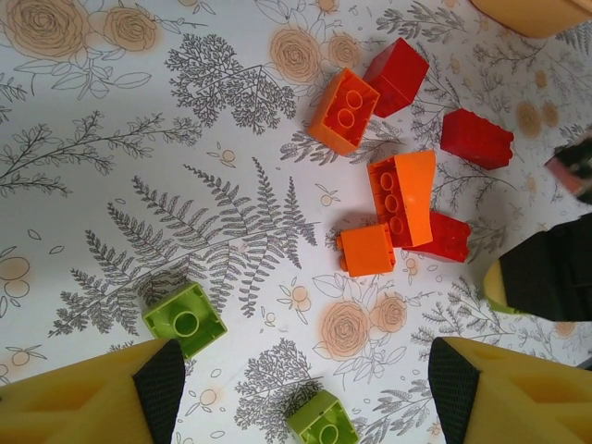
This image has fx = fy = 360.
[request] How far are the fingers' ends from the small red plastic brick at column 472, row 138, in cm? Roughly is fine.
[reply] 27
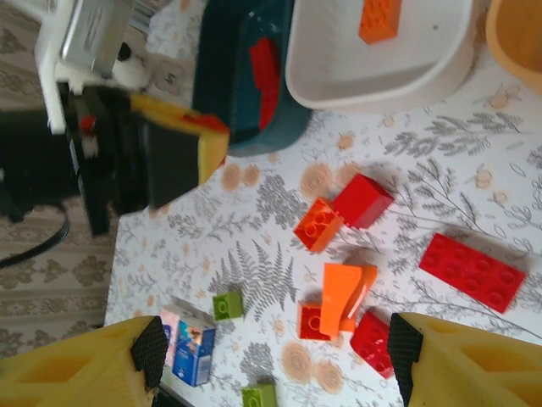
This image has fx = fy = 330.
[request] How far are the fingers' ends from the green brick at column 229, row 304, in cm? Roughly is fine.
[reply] 32
